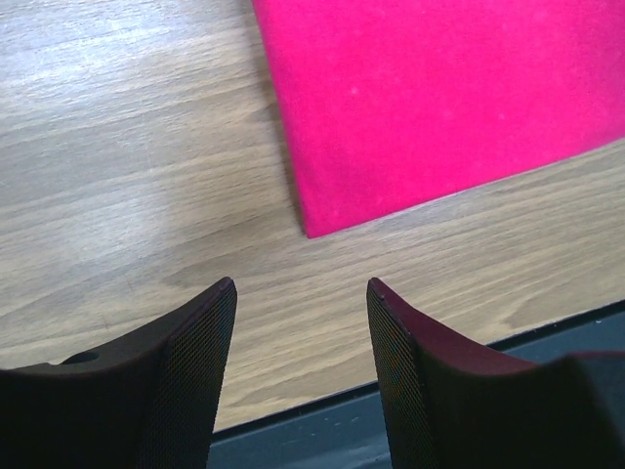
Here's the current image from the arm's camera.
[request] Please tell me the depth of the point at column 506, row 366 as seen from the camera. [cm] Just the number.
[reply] 6.4
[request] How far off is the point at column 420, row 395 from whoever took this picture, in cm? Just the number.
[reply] 7.4
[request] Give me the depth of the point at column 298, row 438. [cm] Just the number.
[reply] 25.9
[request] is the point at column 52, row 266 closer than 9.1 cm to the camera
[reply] Nope
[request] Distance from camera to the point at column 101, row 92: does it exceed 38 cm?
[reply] Nope
